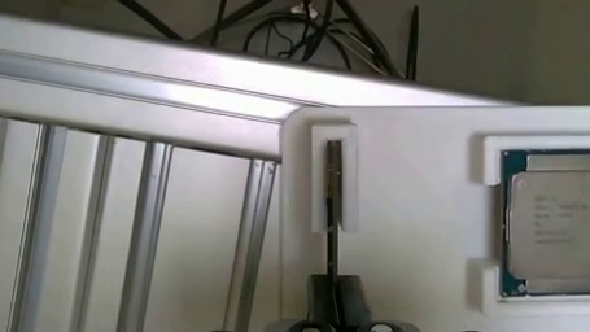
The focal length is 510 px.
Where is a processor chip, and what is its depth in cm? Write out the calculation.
Pixel: (566, 204)
Endpoints: (564, 152), (564, 293)
Size in the image = 293 - 152 = 141 px
Real size ≈ 5.0 cm
Distance = focal length × real size / size in the image = 510 × 5.0 / 141 = 18.1 cm
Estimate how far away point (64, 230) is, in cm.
19.2
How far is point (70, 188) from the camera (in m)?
0.192
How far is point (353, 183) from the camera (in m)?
0.173
